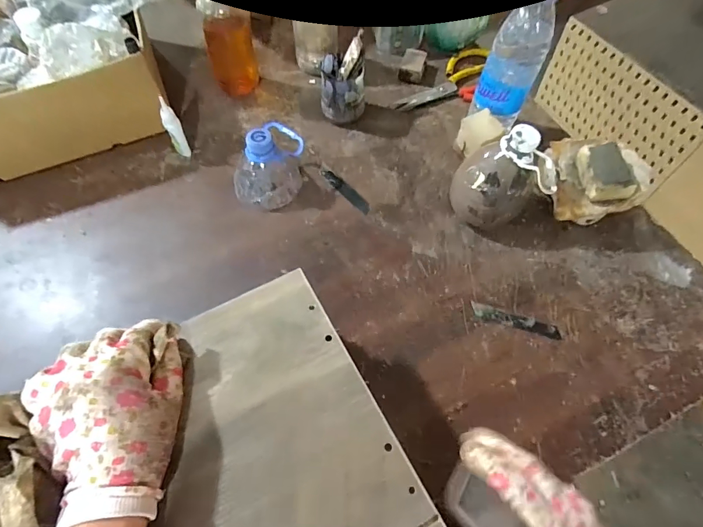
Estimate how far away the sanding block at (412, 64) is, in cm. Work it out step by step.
Endpoints: (416, 48), (408, 82)
True size ≈ 5.6 cm
Size in pixels = √((416 - 408)² + (82 - 48)²) = 35 px
Focal length ≈ 430 px
Depth = focal length × true size / size in pixels = 430 × 5.6 / 35 = 68.8 cm
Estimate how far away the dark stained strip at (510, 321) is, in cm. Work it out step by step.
Endpoints: (472, 309), (559, 332)
True size ≈ 10.3 cm
Size in pixels = √((559 - 472)² + (332 - 309)²) = 90 px
Depth = focal length × true size / size in pixels = 430 × 10.3 / 90 = 49.2 cm
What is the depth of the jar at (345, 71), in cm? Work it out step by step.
Endpoints: (358, 30), (359, 117)
True size ≈ 12.4 cm
Size in pixels = √((359 - 358)² + (117 - 30)²) = 87 px
Depth = focal length × true size / size in pixels = 430 × 12.4 / 87 = 61.3 cm
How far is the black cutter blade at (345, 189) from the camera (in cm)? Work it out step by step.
Endpoints: (322, 169), (369, 211)
True size ≈ 8.6 cm
Size in pixels = √((369 - 322)² + (211 - 169)²) = 63 px
Depth = focal length × true size / size in pixels = 430 × 8.6 / 63 = 58.7 cm
